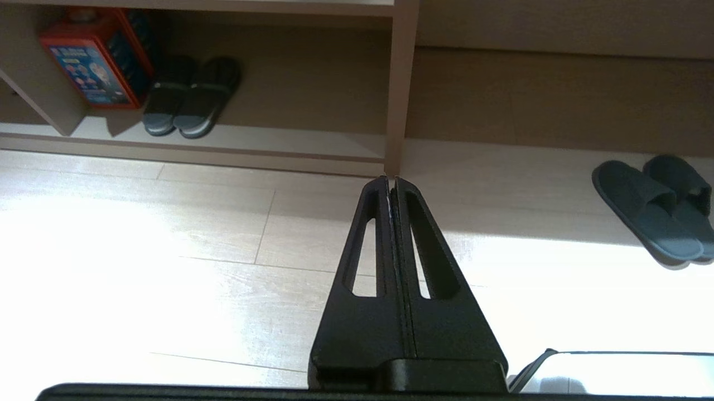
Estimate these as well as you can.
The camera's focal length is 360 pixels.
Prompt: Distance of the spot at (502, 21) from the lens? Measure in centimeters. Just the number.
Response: 105.3

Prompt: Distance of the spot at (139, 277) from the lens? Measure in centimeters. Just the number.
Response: 77.6

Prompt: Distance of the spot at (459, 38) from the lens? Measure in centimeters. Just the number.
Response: 111.6

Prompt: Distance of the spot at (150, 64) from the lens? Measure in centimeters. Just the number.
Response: 95.5

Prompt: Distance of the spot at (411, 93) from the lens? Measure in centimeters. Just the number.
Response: 103.7

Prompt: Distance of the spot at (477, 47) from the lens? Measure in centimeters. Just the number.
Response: 113.1

